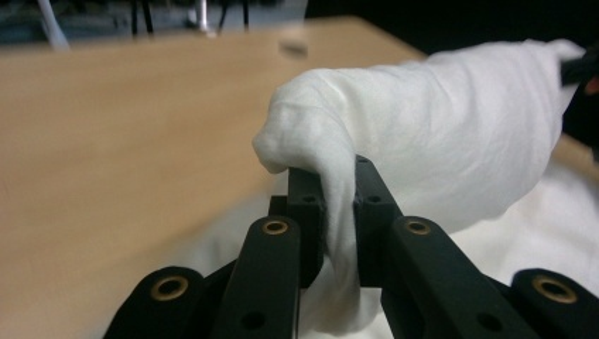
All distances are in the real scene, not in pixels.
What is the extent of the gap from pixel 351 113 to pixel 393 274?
74 mm

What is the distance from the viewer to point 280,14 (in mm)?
2268

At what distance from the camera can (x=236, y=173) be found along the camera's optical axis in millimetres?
278

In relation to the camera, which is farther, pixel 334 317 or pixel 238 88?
pixel 238 88

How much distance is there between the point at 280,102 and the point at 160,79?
1.001ft

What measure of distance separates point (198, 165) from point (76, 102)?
0.496 ft

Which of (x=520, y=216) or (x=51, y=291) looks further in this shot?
(x=520, y=216)

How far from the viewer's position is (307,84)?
0.12m

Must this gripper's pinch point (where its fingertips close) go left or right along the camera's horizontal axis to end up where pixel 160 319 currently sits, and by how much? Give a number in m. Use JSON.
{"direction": "left", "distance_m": 0.028}

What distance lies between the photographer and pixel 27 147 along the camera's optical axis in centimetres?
25.4

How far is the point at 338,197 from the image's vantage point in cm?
8.7

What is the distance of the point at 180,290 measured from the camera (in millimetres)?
58

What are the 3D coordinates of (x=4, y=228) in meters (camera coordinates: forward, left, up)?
(0.203, 0.196, -0.039)

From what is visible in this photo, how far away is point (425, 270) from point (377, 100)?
0.290 feet

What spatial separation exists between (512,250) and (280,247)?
268 millimetres

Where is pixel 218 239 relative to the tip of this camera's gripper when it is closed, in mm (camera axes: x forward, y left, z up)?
(118, 65, -56)

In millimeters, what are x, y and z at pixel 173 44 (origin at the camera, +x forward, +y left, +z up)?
(430, 179, 177)

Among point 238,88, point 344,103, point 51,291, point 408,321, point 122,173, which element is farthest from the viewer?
point 238,88

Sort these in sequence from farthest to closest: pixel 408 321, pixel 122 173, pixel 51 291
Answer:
pixel 122 173
pixel 51 291
pixel 408 321

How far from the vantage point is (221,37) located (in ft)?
1.56

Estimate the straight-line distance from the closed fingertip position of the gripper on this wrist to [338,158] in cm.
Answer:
1.7

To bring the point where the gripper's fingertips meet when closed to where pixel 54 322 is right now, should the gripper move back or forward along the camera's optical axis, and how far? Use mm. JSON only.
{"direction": "forward", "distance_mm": 63}

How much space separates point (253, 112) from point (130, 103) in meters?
0.13

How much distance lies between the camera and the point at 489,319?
49 mm

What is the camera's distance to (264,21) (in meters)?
2.12

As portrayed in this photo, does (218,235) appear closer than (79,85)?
Yes

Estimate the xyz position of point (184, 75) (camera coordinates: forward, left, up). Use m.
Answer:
(0.378, 0.143, 0.117)
